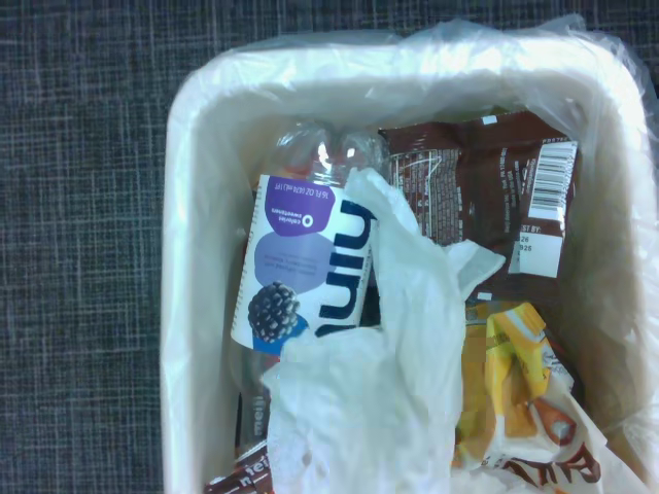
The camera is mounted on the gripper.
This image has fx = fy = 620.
Prompt: What is the depth value of the spot at (x=91, y=459)?
Response: 0.308m

Prompt: I'm checking: the spot at (x=38, y=111) further than 0.2m from the camera? Reply YES or NO.
Response: YES

Prompt: Looking at this photo, what's the depth of the spot at (x=32, y=118)?
Response: 0.313m

Prompt: depth from camera for the spot at (x=91, y=257)
Response: 0.311m

Prompt: Could you check if the spot at (x=39, y=51) is closer to the camera than 0.4m? Reply YES or NO.
Response: YES

Prompt: depth from camera for the spot at (x=78, y=457)
Response: 0.308m

